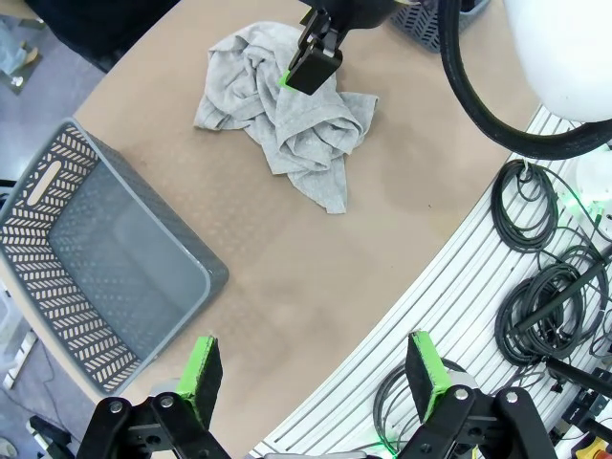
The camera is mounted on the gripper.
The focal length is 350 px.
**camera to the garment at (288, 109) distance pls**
About 40.3 centimetres from the camera.

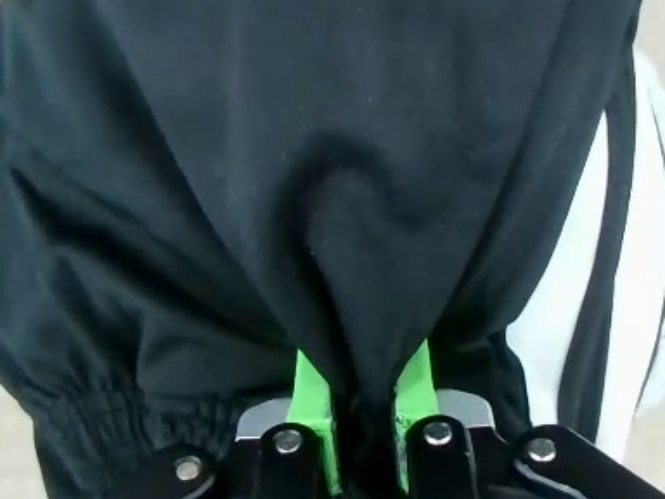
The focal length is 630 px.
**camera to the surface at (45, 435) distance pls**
About 17.3 centimetres from the camera.

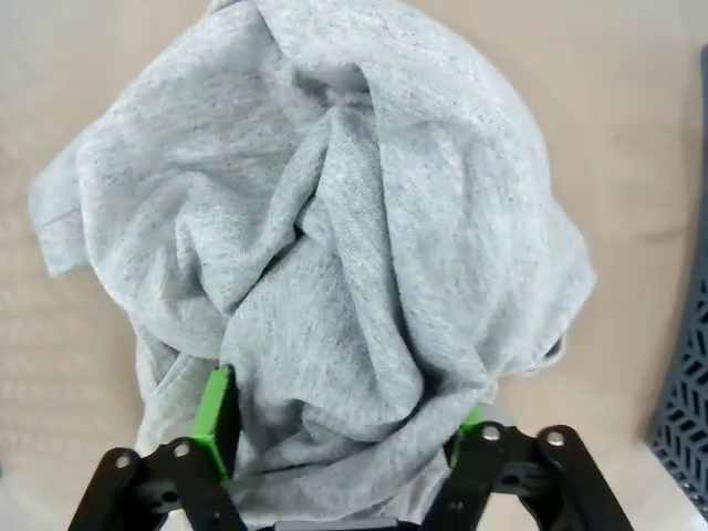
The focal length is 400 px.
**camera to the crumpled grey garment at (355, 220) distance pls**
About 10.1 centimetres from the camera.

